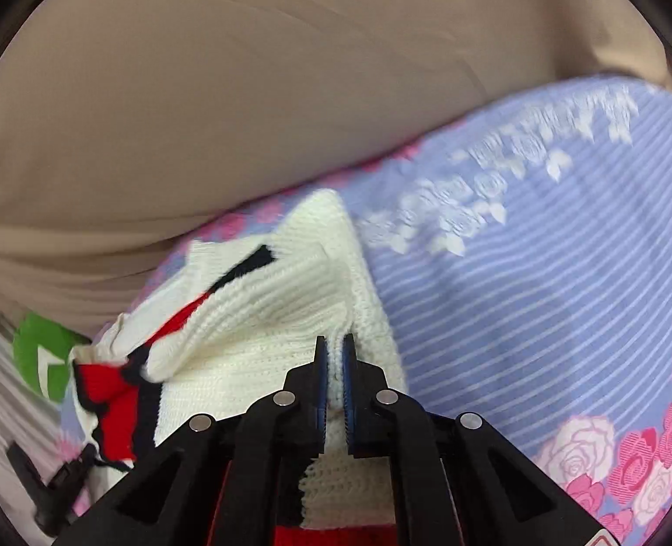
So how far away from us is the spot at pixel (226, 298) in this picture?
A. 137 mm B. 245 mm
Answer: A
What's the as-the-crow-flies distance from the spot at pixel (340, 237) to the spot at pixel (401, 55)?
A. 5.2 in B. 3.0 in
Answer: A
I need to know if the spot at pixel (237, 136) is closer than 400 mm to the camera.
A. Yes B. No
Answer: A
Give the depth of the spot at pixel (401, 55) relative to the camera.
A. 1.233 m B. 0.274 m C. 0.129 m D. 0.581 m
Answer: C
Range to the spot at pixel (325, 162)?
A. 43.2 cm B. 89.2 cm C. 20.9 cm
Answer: C
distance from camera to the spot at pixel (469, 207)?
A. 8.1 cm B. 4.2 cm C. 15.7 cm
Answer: C
